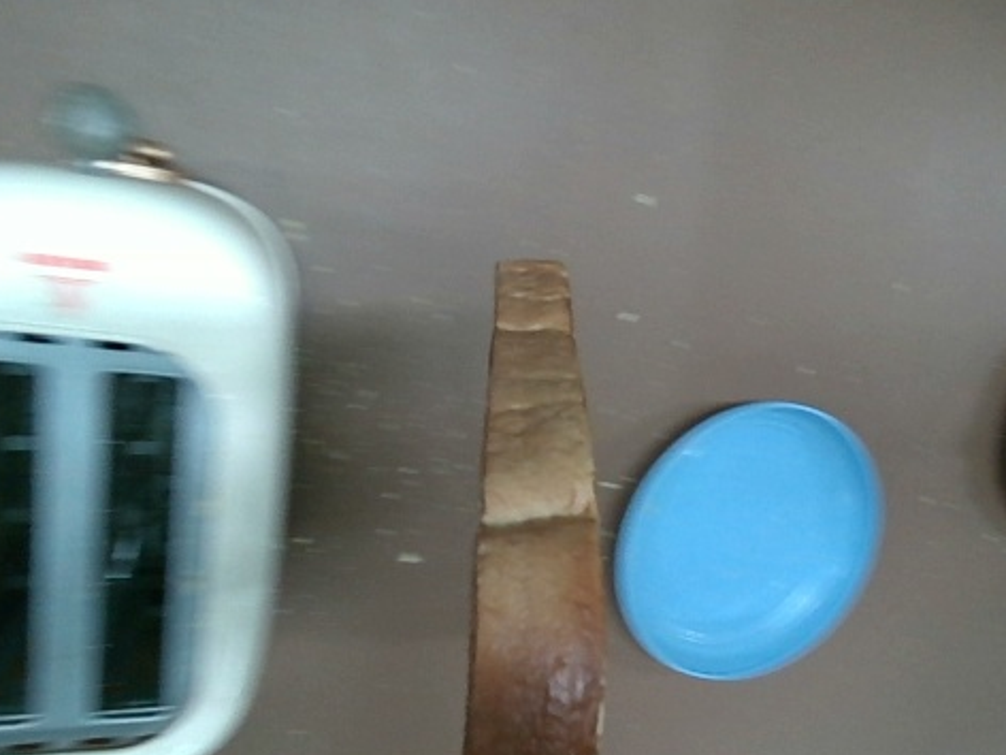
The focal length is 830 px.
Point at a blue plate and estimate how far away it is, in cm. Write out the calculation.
Pixel: (753, 525)
Edge pixels: (683, 670), (813, 411)
Apparent size = √((813 - 683)² + (670 - 411)²) = 290 px
Physical size ≈ 19.7 cm
Distance = focal length · physical size / apparent size = 830 · 19.7 / 290 = 56.4 cm
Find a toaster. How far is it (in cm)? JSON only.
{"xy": [99, 308], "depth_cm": 25.9}
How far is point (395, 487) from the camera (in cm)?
47.8
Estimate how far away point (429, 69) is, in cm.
42.7
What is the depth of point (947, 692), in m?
0.695
